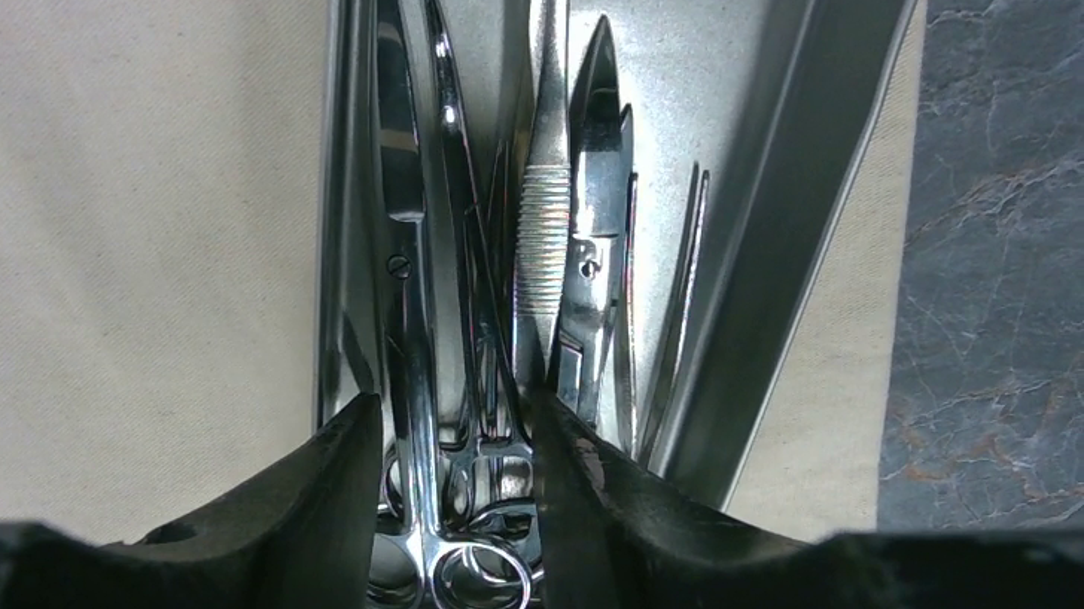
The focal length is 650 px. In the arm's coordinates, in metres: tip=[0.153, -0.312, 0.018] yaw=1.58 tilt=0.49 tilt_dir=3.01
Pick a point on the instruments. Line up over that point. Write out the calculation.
Instruments: pixel (417, 297)
Where the gripper would land: (453, 399)
Offset right in the image ≈ -0.007 m
Offset up in the image ≈ 0.027 m
Image right, in the arm's axes = (cos(yaw), sin(yaw)) = (cos(1.58), sin(1.58)) = (-0.009, 1.000)
Image up, in the arm's axes = (-sin(yaw), cos(yaw)) = (-1.000, -0.009)
Move = offset right * image right + offset up * image up = -0.007 * (-0.009, 1.000) + 0.027 * (-1.000, -0.009) = (-0.027, -0.007) m
New position = tip + move = (0.153, -0.312) + (-0.027, -0.007) = (0.126, -0.319) m
Distance to move = sqrt((-0.027)^2 + (-0.007)^2) = 0.028 m
Lined up to begin with (within 0.02 m)? 0.028 >= 0.02, so no
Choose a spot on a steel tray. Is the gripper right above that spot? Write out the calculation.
Steel tray: pixel (789, 192)
Where the gripper would land: (453, 399)
Offset right in the image ≈ 0.072 m
Offset up in the image ≈ 0.048 m
Image right, in the arm's axes = (cos(yaw), sin(yaw)) = (cos(1.58), sin(1.58)) = (-0.009, 1.000)
Image up, in the arm's axes = (-sin(yaw), cos(yaw)) = (-1.000, -0.009)
Move = offset right * image right + offset up * image up = 0.072 * (-0.009, 1.000) + 0.048 * (-1.000, -0.009) = (-0.049, 0.072) m
New position = tip + move = (0.153, -0.312) + (-0.049, 0.072) = (0.104, -0.240) m
Distance to move = sqrt((-0.049)^2 + 0.072^2) = 0.087 m
Lined up (within 0.02 m)? 0.087 >= 0.02, so no
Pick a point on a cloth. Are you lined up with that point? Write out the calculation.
Cloth: pixel (45, 237)
Where the gripper would land: (453, 399)
Offset right in the image ≈ -0.083 m
Offset up in the image ≈ 0.042 m
Image right, in the arm's axes = (cos(yaw), sin(yaw)) = (cos(1.58), sin(1.58)) = (-0.009, 1.000)
Image up, in the arm's axes = (-sin(yaw), cos(yaw)) = (-1.000, -0.009)
Move = offset right * image right + offset up * image up = -0.083 * (-0.009, 1.000) + 0.042 * (-1.000, -0.009) = (-0.041, -0.083) m
New position = tip + move = (0.153, -0.312) + (-0.041, -0.083) = (0.112, -0.395) m
Distance to move = sqrt((-0.041)^2 + (-0.083)^2) = 0.093 m
Lined up (within 0.02 m)? 0.093 >= 0.02, so no
